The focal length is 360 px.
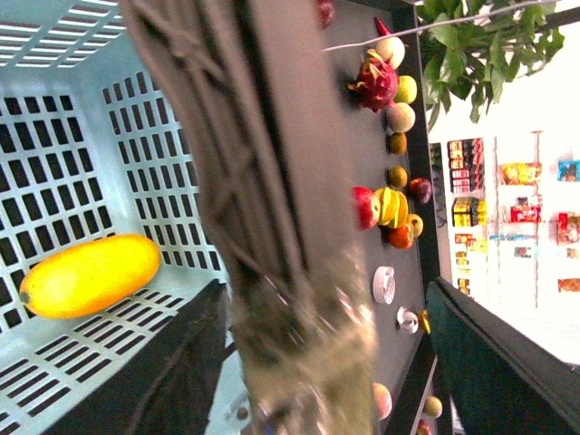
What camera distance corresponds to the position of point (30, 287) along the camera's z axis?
0.831 feet

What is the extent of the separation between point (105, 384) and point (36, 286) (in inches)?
9.52

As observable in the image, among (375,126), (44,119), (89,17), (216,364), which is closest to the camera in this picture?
(216,364)

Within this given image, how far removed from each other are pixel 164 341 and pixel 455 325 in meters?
0.07

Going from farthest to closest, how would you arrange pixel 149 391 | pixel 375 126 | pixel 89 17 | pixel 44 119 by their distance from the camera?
pixel 375 126 → pixel 44 119 → pixel 89 17 → pixel 149 391

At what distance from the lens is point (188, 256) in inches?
13.55

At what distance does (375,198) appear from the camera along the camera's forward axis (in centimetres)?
78.7

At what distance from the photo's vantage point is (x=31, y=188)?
28.9 cm

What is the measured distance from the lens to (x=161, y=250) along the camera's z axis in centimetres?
35.6

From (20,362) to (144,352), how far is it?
278 millimetres

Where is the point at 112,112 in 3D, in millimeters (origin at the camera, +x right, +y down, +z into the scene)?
(-158, -98, 322)

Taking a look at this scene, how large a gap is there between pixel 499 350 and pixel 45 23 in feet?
0.94

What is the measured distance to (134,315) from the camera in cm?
31.6

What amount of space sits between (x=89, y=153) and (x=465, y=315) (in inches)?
13.29

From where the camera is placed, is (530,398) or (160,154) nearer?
(530,398)

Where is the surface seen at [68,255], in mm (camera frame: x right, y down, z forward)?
(-170, 25, 276)

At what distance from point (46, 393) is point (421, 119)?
3.915 feet

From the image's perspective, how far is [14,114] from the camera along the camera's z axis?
0.28 m

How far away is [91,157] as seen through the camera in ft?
1.06

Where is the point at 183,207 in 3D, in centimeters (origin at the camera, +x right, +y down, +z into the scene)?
(-9.6, -1.3, 32.6)

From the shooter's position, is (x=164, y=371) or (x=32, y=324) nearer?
(x=164, y=371)

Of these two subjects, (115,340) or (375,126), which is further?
(375,126)

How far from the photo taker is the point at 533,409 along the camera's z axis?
0.06 metres
